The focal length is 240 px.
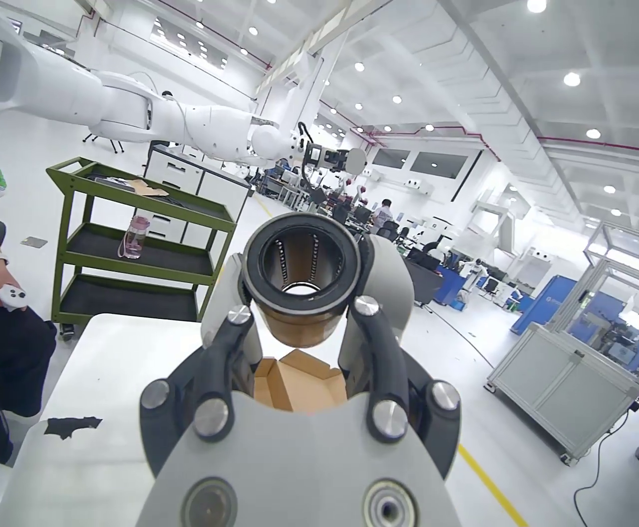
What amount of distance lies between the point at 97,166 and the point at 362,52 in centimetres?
505.6

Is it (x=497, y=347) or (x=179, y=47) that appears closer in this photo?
(x=497, y=347)

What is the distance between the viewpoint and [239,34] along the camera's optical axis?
18.331 feet

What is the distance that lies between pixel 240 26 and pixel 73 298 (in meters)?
6.917

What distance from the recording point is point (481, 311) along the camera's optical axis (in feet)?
16.013

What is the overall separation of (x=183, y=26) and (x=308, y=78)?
4168 mm

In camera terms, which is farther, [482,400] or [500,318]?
[500,318]

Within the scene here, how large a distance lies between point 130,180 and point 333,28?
13.161 feet

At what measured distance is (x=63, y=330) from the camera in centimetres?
100.6

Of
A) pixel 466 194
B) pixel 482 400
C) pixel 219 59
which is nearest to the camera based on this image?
pixel 482 400

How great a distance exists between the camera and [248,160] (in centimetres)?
56.9

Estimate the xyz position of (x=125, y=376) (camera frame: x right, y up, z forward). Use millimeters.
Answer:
(-397, -262, 483)

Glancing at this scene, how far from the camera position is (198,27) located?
556.3 centimetres

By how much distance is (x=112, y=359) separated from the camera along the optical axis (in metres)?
0.501

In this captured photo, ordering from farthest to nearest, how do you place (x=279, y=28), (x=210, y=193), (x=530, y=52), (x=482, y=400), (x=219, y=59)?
(x=219, y=59) → (x=279, y=28) → (x=530, y=52) → (x=482, y=400) → (x=210, y=193)

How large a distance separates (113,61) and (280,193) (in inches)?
204.91

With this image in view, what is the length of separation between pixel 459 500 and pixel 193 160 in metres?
2.579

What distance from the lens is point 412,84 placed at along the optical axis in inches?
174.98

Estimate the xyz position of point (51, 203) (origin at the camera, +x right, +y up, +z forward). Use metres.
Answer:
(-2.250, 0.424, 1.904)

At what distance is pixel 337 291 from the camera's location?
4.10 inches

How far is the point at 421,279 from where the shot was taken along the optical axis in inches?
131.35

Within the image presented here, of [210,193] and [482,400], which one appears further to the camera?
[482,400]

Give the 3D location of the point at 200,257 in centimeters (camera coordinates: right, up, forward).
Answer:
(-66.6, -3.0, 140.6)
